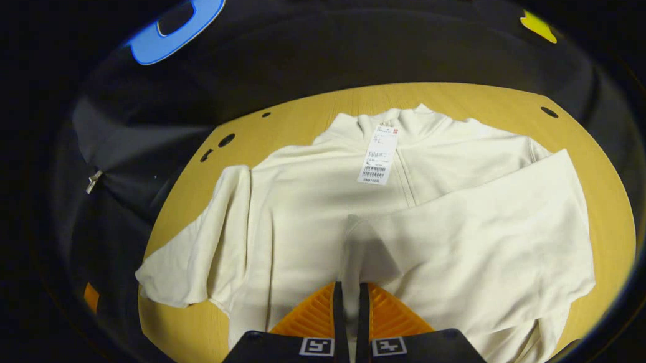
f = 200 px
<question>How do pixel x=223, y=245 and pixel x=417, y=78 compare, which is closer to the camera?</question>
<answer>The closer one is pixel x=223, y=245.</answer>
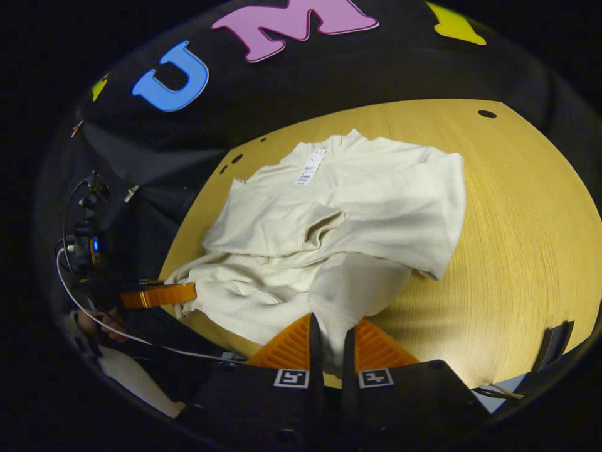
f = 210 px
<question>How do pixel x=291, y=125 and pixel x=259, y=182 compare, which is closer to the camera?</question>
<answer>The closer one is pixel x=259, y=182.</answer>
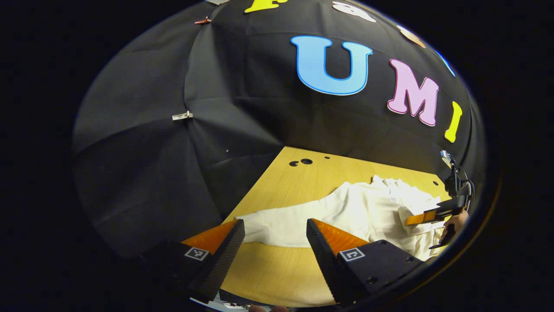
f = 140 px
<question>How do pixel x=312, y=124 and pixel x=308, y=68 compare, which is closer to the camera?</question>
<answer>The closer one is pixel x=308, y=68.</answer>
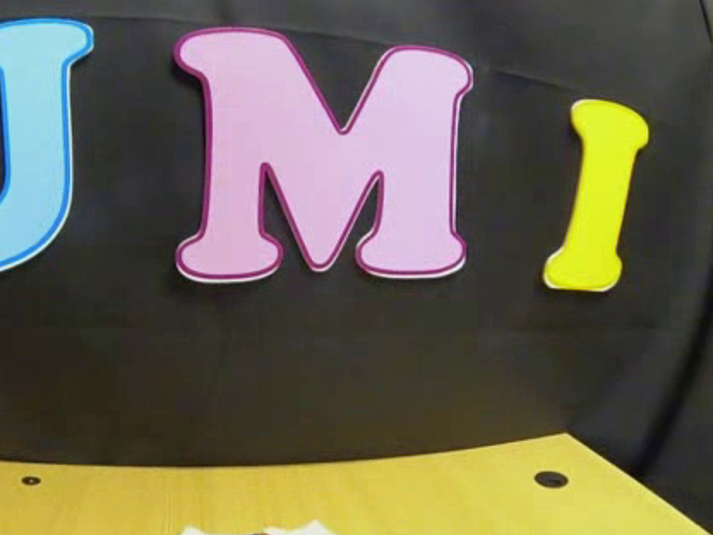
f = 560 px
<question>How do pixel x=456, y=294 and pixel x=158, y=366 compare, which is closer to the camera?</question>
<answer>The closer one is pixel x=158, y=366.</answer>
